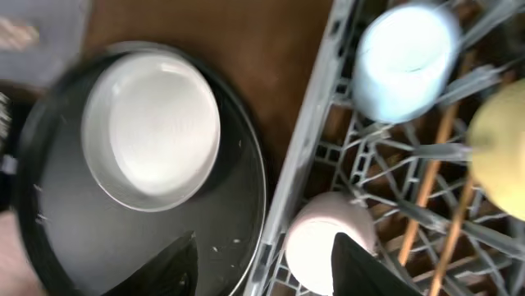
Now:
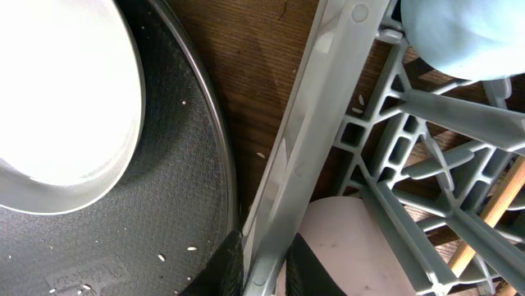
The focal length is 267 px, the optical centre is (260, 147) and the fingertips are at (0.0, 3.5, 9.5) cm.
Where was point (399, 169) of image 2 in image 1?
[363, 175]
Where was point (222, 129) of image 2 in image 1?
[263, 161]
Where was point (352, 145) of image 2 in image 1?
[334, 161]
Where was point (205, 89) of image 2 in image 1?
[253, 136]
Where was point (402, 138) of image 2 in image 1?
[362, 157]
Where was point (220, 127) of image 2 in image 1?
[261, 160]
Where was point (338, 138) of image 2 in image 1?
[326, 158]
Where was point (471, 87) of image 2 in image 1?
[394, 129]
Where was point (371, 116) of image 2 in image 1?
[343, 144]
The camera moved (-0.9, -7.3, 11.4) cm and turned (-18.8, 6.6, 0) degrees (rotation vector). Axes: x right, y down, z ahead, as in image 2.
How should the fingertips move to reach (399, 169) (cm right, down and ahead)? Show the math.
Match in image 1: (363, 175)
Lens distortion: small
With the camera's turn undone = (363, 175) rotated by (18.8, -6.6, 0) degrees = (330, 87)
Shift in y = 87 - 169 = -82 px
Pixels from centre = 87 - 147 = -60 px
Depth = (focal length * move down - pixels from centre * move ahead) / shift = (267 * (-7.3) - (-60) * 11.4) / (-82) = (-1949.1 - (-684)) / (-82) = -1265.1 / (-82) = 15.4 cm
Right of the camera = (x - centre x) * depth / focal length = (399 - 260) * 15.4 / 267 = 8.0 cm
Down from the camera = (y - centre y) * depth / focal length = (169 - 147) * 15.4 / 267 = 1.3 cm
Offset = (right, down, depth) - fingertips = (8.0, 1.3, 15.4) - (0.0, 3.5, 9.5) = (8.0, -2.2, 5.9) cm
Between the fingers? no
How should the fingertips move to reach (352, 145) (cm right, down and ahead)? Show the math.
Match in image 1: (334, 161)
Lens distortion: small
With the camera's turn undone = (334, 161) rotated by (18.8, -6.6, 0) degrees = (304, 72)
Shift in y = 72 - 145 = -73 px
Pixels from centre = 72 - 147 = -75 px
Depth = (focal length * move down - pixels from centre * move ahead) / shift = (267 * (-7.3) - (-75) * 11.4) / (-73) = (-1949.1 - (-855)) / (-73) = -1094.1 / (-73) = 15.0 cm
Right of the camera = (x - centre x) * depth / focal length = (352 - 260) * 15.0 / 267 = 5.2 cm
Down from the camera = (y - centre y) * depth / focal length = (145 - 147) * 15.0 / 267 = -0.1 cm
Offset = (right, down, depth) - fingertips = (5.2, -0.1, 15.0) - (0.0, 3.5, 9.5) = (5.2, -3.6, 5.5) cm
Between the fingers? no
